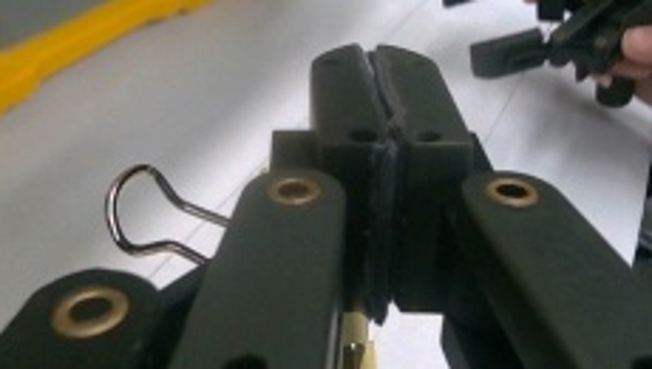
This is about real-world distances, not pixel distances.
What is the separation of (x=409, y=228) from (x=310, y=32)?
1.049ft

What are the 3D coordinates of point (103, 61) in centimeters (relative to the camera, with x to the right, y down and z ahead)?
(-11.6, -6.4, 31.7)

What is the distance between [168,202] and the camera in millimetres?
280

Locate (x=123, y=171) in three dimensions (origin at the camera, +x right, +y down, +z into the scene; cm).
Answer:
(-9.3, -0.6, 28.2)

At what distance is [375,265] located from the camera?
3.77 inches

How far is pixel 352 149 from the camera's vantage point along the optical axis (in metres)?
0.09

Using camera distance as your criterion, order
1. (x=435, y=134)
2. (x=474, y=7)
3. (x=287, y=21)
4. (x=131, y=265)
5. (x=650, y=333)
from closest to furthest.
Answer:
(x=650, y=333) < (x=435, y=134) < (x=131, y=265) < (x=287, y=21) < (x=474, y=7)

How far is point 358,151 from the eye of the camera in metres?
0.09

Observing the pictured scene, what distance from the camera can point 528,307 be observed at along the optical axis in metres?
0.06

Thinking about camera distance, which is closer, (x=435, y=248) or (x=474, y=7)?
(x=435, y=248)

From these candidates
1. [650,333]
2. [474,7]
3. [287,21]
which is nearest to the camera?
[650,333]

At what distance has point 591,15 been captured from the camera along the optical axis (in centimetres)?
34.2

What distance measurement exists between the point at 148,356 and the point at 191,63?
29.7 centimetres

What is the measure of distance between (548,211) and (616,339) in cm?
2.3

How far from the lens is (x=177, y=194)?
284mm

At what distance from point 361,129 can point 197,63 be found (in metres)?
0.27

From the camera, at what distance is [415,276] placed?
9.6cm

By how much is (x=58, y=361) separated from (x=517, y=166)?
36.0 centimetres

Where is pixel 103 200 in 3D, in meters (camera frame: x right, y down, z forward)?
(-0.097, 0.007, 0.270)

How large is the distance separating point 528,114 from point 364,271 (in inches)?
14.11

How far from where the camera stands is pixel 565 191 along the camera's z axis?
0.39m

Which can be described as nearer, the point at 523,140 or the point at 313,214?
the point at 313,214
